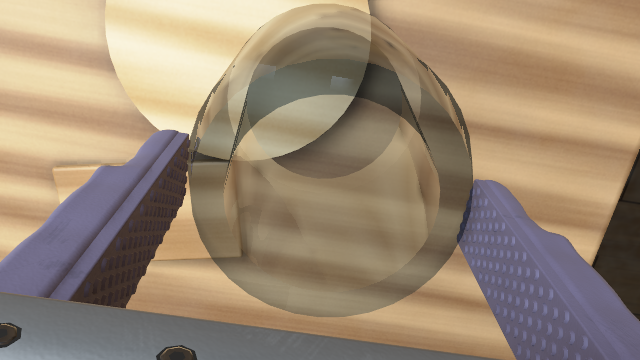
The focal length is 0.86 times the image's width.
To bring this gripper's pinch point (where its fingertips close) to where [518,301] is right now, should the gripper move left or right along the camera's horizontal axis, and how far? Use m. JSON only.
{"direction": "right", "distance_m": 0.047}

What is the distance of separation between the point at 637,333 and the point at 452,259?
0.333 meters

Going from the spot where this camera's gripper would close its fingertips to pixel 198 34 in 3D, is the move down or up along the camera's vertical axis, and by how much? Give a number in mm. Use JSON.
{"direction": "up", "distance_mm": 96}

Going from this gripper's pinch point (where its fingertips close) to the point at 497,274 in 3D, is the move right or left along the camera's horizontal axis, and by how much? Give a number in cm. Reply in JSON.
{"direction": "right", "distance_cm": 4.6}

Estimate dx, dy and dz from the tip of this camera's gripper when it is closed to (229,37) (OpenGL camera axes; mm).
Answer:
(-61, 95, -171)

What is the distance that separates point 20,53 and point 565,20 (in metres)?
0.365

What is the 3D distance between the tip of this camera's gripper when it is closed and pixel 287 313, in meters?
0.291

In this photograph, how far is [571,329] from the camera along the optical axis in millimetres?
114

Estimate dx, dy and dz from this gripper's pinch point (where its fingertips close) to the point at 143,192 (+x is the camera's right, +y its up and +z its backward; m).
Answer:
(-0.045, 0.000, 0.054)

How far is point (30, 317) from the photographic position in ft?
0.225

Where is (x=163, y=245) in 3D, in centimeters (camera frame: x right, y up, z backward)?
(-11.8, -4.9, -42.0)

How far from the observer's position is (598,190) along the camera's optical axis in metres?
0.418

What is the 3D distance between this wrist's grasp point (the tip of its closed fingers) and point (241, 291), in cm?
28.2

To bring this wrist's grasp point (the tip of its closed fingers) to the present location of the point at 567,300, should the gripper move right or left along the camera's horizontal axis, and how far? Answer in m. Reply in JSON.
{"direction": "right", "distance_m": 0.050}

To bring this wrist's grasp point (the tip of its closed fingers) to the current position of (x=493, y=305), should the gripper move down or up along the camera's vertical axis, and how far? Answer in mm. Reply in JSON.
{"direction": "down", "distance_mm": 32}

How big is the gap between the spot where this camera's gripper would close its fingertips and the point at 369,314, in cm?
29.4

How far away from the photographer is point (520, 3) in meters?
0.366

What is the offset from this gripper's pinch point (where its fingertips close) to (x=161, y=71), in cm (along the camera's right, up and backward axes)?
(-10.7, 7.4, -17.9)

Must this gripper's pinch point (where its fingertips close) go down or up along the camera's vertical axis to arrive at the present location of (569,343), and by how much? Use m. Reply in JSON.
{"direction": "down", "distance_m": 0.030}
